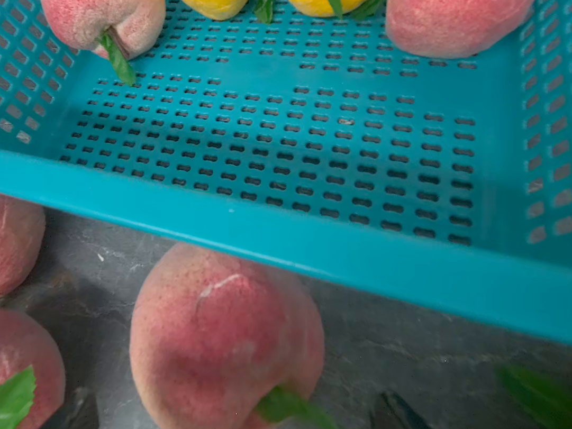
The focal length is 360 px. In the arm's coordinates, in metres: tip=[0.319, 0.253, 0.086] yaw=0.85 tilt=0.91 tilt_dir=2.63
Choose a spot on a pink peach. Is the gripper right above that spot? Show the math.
Pink peach: pixel (221, 336)
Spot straight below the gripper: (249, 367)
Offset right in the picture ≈ -0.007 m
Offset up in the picture ≈ 0.008 m
Picture right, in the arm's axes = (cos(yaw), sin(yaw)) = (cos(0.85), sin(0.85)) = (0.660, 0.751)
Picture up, in the arm's axes = (-sin(yaw), cos(yaw)) = (-0.751, 0.660)
Move = offset right × picture right + offset up × picture up = -0.007 × (0.660, 0.751) + 0.008 × (-0.751, 0.660) = (-0.011, 0.000) m
New position = tip + move = (0.319, 0.253) + (-0.011, 0.000) = (0.308, 0.253) m
Distance to move = √((-0.011)² + 0.000²) = 0.011 m
Lined up (within 0.02 m)? 0.011 < 0.02, so yes
